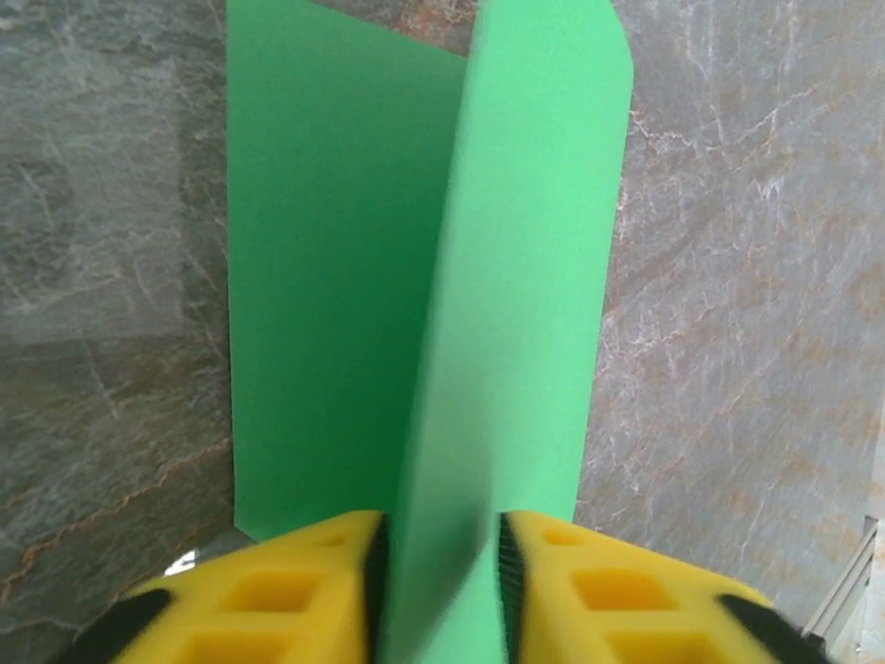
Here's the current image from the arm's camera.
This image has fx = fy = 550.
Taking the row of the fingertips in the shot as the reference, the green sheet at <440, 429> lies above it.
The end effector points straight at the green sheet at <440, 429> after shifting 0.0 centimeters to the left and 2.4 centimeters up.
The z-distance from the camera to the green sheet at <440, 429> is 8.1 centimeters.
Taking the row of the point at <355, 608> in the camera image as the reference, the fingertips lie above it.
